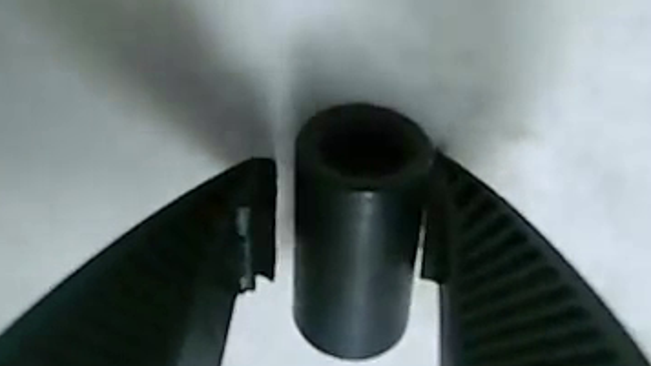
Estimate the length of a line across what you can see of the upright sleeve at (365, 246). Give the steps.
Physical size: about 4.5 cm
Endpoints: (365, 104), (365, 359)
Size in the image = 359 - 104 = 255 px
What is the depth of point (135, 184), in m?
0.159
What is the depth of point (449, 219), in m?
0.117
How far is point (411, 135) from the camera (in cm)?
13.8
